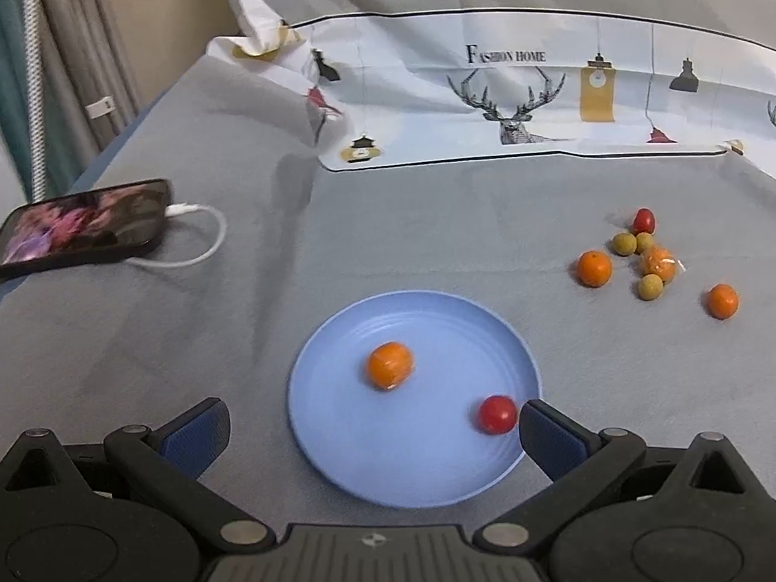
Using the wrist camera's axes, express the position of the phone at column 115, row 223 relative to the orange at column 391, row 361 as left/right, up/down and forward/back distances.
[A] 0.198 meters right; 0.103 meters up; 0.072 meters back
[B] 0.198 meters right; 0.103 meters down; 0.072 meters back
[C] 0.198 meters left; 0.103 meters up; 0.072 meters back
[D] 0.198 meters left; 0.103 meters down; 0.072 meters back
C
Which is it in the photo: is the small fruit at column 721, row 298 to the left or to the right of the blue plate at column 405, row 448?
[A] left
[B] right
B
To head to the phone, should the red tomato at column 498, row 412 move down or up in the image?
[A] down
[B] up
B
Is the orange at column 391, row 361 wider than 0.02 meters in width?
[A] No
[B] Yes
B
If the robot picked up the phone, would it need to carry it left or right to reach the red tomato at column 498, row 412?
[A] left
[B] right
B
Starting at the blue plate at column 405, row 448 in the picture, would you move down or up to reach the phone?
[A] down
[B] up
B
